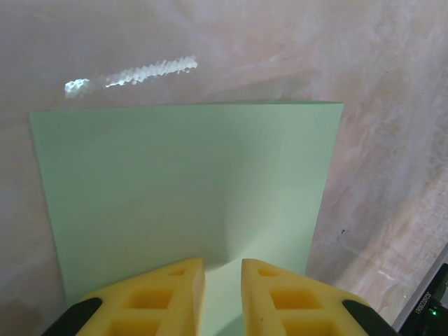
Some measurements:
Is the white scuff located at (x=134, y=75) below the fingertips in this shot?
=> No.
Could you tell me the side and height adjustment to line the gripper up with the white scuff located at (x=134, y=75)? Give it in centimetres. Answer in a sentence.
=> Move 2.0 cm to the left and 6.4 cm up.
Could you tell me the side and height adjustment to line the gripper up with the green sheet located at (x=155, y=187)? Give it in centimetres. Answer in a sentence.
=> Move 1.8 cm to the left and 3.6 cm up.
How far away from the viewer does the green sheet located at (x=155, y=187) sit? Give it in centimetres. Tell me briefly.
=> About 7.2 cm from the camera.
